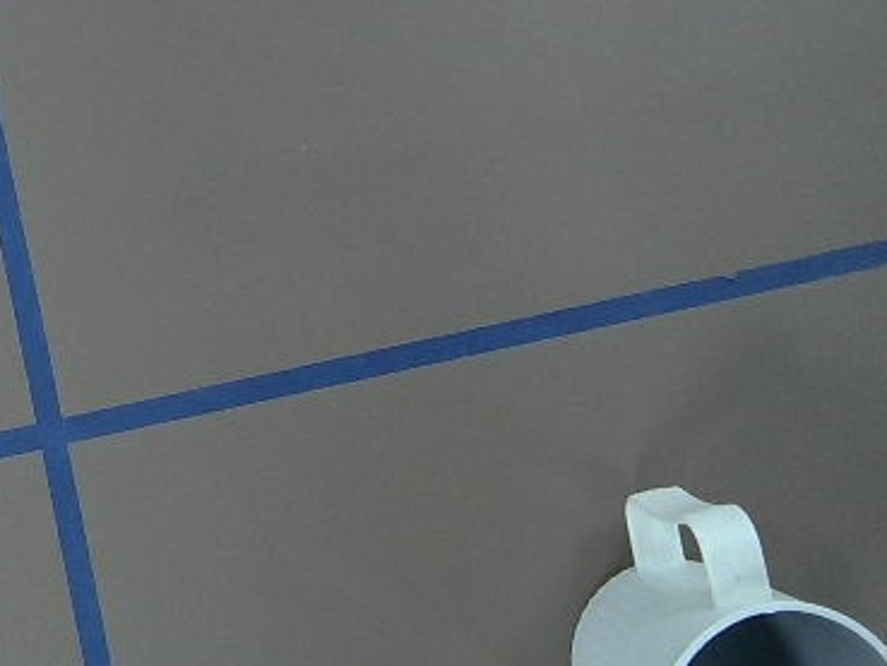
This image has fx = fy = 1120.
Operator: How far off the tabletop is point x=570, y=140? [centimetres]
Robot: Its height is 0.0 cm.
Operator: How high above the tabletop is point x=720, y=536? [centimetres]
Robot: Its height is 8.3 cm.
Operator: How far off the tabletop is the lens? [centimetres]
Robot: The camera is at 42.8 cm.
